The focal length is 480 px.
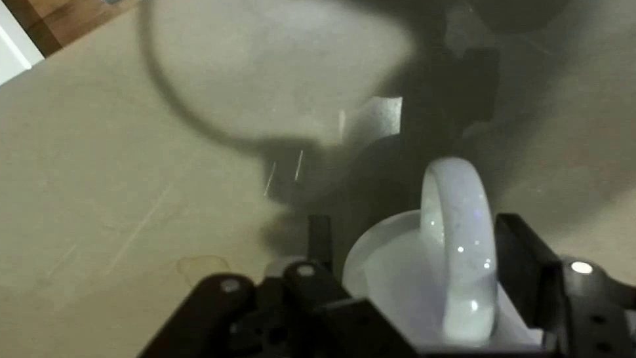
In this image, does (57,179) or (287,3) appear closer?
(287,3)

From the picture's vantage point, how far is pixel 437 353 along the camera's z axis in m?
0.092

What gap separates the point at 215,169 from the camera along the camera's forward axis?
0.714 feet

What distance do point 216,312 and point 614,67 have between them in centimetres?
17.3

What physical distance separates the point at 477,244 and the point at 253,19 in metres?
0.119

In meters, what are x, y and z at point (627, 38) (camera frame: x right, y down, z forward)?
(0.116, -0.053, 0.179)

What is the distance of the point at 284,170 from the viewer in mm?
215

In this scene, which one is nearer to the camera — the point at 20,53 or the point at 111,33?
the point at 111,33

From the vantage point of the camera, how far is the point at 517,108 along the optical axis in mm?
194

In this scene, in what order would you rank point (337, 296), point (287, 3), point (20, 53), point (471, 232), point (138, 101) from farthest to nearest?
point (20, 53) > point (138, 101) > point (287, 3) > point (471, 232) > point (337, 296)

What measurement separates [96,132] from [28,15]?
1.072 m

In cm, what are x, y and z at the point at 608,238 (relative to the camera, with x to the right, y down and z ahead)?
(13.3, 2.7, 21.6)

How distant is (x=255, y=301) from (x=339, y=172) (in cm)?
10.5

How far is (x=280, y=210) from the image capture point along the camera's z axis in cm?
22.4

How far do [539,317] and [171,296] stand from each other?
0.187m

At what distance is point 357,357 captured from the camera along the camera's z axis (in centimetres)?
8.0

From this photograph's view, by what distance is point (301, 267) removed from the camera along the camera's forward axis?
0.121 metres

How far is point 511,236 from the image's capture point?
0.147 m

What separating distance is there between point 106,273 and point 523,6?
0.227 m

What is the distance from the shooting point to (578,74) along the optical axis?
18.6cm

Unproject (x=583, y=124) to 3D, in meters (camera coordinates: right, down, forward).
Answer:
(0.108, -0.022, 0.194)

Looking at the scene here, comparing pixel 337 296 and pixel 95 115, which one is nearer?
pixel 337 296

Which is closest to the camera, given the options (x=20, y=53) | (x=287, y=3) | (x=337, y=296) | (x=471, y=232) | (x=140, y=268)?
(x=337, y=296)
